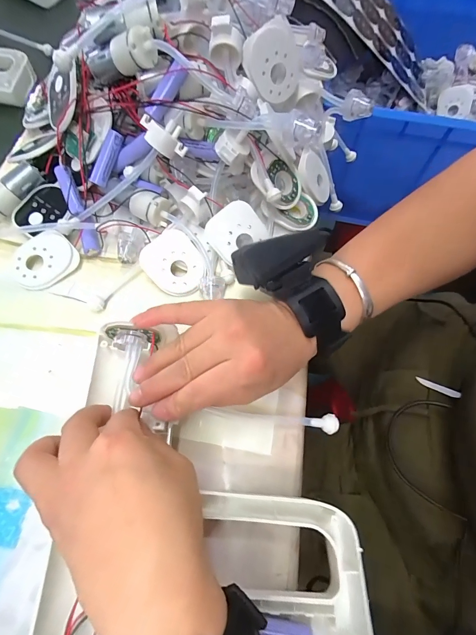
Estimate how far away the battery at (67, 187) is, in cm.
30.6
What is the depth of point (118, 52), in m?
0.257
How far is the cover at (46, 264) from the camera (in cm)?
29.3
